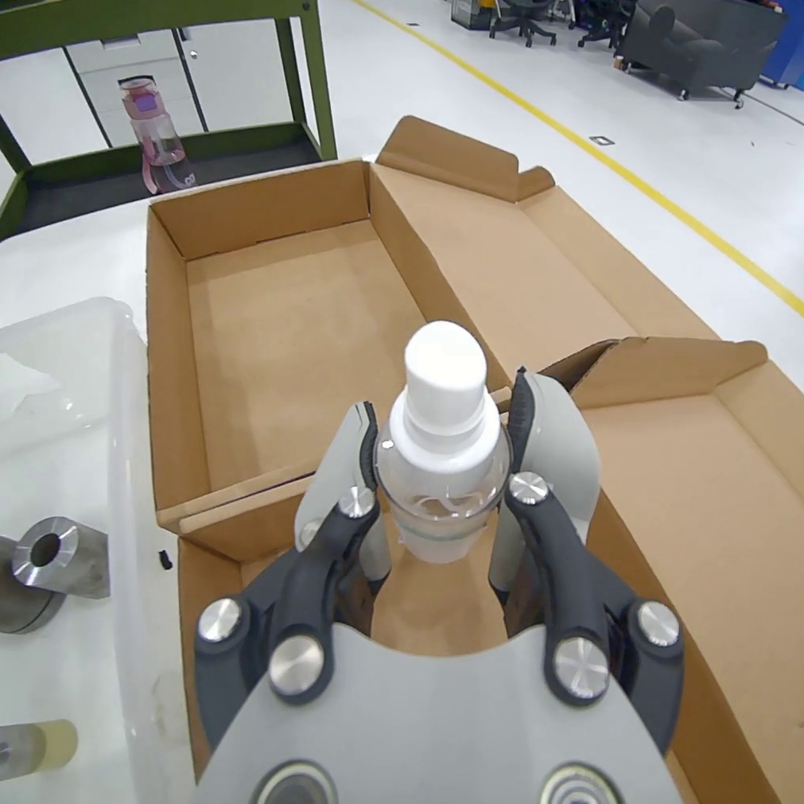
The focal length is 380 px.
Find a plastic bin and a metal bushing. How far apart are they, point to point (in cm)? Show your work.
Plastic bin: at (53, 429), depth ≈ 27.6 cm
Metal bushing: at (60, 555), depth ≈ 19.3 cm
Difference across the image ≈ 11.4 cm
Depth difference = 27.6 - 19.3 = 8.3 cm
Distance = √(difference across the image² + depth difference²) = √(11.4² + 8.3²) = 14.1 cm
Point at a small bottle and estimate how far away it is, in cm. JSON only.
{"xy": [442, 453], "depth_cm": 9.2}
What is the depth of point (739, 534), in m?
0.229
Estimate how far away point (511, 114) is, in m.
2.167
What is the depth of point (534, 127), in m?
2.087
